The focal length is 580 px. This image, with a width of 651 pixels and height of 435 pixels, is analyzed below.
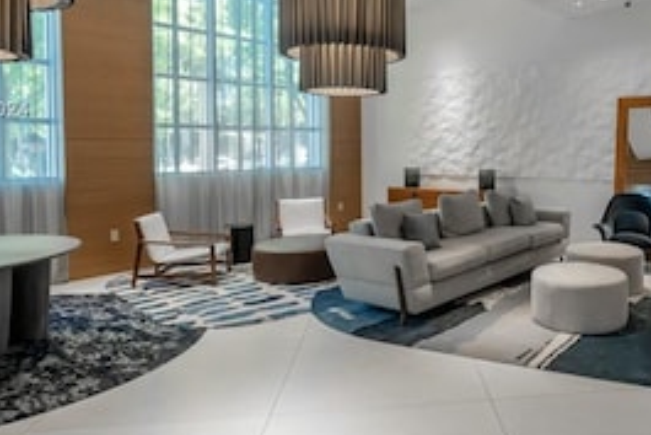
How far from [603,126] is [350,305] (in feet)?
13.2

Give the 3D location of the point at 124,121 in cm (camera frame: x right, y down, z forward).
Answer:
(-202, -113, 714)

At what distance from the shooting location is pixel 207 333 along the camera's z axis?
194 inches

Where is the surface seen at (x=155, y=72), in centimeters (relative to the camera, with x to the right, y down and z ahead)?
(-180, -174, 733)

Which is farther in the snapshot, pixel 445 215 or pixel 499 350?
pixel 445 215

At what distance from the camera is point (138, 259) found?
6.49 m

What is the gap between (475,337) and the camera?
4241mm

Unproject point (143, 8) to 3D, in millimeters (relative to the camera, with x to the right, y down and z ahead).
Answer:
(-1904, -2396, 7043)

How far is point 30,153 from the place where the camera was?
6655mm

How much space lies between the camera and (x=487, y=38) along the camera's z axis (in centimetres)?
781

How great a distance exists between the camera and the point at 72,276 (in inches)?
277

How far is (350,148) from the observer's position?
9.31 meters

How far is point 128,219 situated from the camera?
24.0ft

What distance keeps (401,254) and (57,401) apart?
217 cm

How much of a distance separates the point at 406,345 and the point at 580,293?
130 centimetres

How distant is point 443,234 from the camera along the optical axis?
18.9ft

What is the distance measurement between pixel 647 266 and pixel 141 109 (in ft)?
19.7

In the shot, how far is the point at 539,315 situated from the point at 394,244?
125cm

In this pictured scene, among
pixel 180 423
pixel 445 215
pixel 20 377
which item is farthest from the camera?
pixel 445 215

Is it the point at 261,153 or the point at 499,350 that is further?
the point at 261,153

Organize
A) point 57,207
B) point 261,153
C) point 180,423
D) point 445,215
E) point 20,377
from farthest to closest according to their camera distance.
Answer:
1. point 261,153
2. point 57,207
3. point 445,215
4. point 20,377
5. point 180,423

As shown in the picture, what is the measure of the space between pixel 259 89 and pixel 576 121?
4264mm

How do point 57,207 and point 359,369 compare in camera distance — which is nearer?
point 359,369
